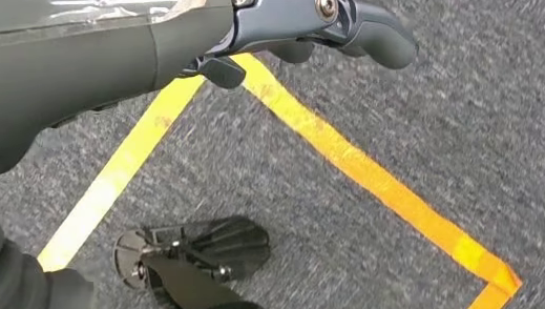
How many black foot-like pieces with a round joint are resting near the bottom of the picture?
There is one.

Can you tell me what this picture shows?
It looks down at a grey carpet marked with yellow-orange tape, with dark grey mechanical parts reaching in at the top and a black foot-like piece near the bottom.

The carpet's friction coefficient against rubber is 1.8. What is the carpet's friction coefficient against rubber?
It is 1.8.

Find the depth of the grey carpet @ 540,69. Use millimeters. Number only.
413

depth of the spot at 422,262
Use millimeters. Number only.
437

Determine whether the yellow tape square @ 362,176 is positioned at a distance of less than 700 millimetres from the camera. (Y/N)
Y.

